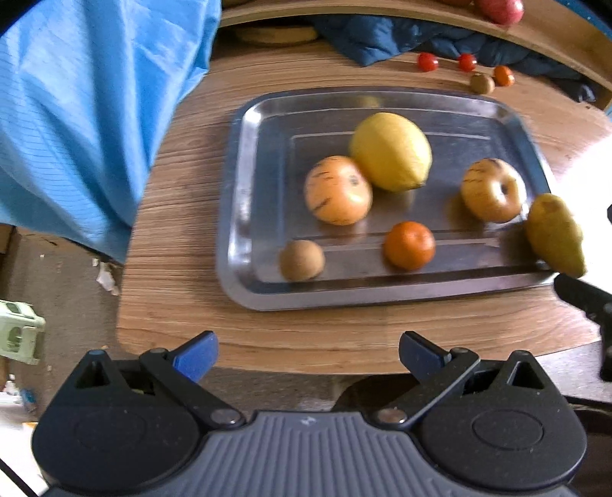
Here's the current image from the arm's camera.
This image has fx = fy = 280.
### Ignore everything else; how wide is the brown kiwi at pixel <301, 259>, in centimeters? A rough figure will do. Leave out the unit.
3

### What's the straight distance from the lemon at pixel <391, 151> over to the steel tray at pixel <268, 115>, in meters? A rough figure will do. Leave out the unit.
0.14

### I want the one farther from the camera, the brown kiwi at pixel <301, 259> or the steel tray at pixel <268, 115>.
steel tray

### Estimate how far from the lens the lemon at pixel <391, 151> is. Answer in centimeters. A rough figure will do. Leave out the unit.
17

